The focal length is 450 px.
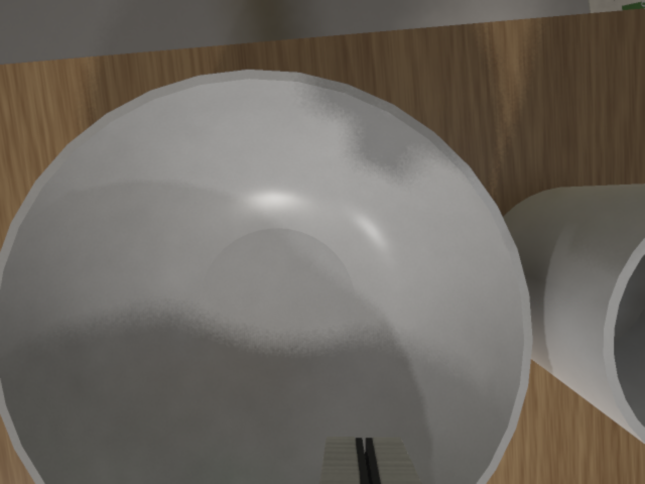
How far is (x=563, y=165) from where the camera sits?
221 millimetres

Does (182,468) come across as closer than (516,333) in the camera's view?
No

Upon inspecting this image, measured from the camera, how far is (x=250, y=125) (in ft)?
0.59

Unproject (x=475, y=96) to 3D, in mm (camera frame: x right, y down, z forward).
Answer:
(74, -71, 217)

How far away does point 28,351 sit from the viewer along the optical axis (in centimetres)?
17.0

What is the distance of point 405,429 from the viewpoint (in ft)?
0.66

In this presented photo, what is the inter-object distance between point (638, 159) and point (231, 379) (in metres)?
0.23

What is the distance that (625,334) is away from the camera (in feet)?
0.74

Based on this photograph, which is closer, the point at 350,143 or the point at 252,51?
the point at 350,143

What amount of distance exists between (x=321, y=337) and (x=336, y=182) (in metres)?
0.08

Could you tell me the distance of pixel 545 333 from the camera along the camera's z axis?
162 mm

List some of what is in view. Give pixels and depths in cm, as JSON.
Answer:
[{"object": "bowl", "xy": [258, 292], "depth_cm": 22.1}]

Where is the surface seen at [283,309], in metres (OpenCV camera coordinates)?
(-0.019, 0.033, 0.222)

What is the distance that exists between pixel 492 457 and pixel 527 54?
0.591 ft

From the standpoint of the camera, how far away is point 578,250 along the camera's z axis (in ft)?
0.49

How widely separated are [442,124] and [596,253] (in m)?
0.10

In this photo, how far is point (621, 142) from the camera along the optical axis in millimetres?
220

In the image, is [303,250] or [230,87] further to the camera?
[303,250]
